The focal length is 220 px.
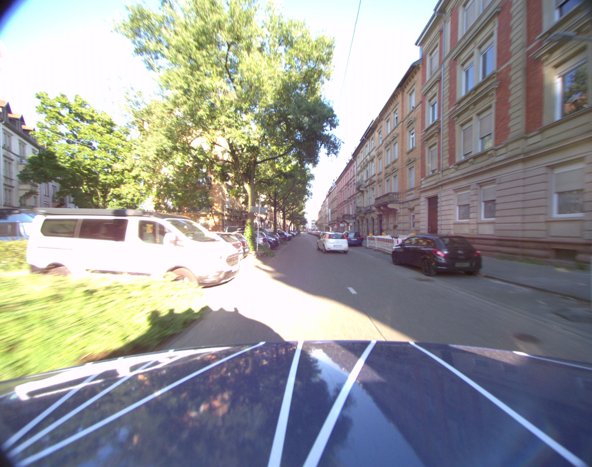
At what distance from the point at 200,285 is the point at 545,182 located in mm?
12795

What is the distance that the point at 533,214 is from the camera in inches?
338

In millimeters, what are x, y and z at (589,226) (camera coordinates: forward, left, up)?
(6853, -9702, 225)

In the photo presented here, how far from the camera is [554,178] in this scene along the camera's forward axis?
805cm

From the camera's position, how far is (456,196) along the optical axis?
13155 millimetres

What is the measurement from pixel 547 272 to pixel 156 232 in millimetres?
12734

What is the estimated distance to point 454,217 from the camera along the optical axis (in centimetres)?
1322

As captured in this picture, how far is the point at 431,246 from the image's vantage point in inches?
290

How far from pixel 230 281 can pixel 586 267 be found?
1152 centimetres

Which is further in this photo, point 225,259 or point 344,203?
point 344,203

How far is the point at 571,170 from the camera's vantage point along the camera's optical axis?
7.51 metres

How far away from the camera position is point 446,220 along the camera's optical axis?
13.9 meters

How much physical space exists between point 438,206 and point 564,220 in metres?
7.07

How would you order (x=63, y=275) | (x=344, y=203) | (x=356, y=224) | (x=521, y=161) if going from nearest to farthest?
(x=63, y=275) → (x=521, y=161) → (x=356, y=224) → (x=344, y=203)

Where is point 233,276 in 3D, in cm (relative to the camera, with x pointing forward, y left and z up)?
(594, 169, -116)

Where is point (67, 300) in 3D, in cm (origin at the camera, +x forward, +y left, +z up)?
(262, 269, -79)

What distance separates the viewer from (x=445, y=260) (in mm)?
6901

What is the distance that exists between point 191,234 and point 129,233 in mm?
1297

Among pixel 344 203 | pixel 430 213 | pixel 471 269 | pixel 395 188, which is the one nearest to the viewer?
pixel 471 269

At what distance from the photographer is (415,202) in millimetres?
17884

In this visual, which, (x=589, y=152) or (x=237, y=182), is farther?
(x=237, y=182)

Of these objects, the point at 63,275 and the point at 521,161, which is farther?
the point at 521,161

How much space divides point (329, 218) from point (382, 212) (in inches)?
1983
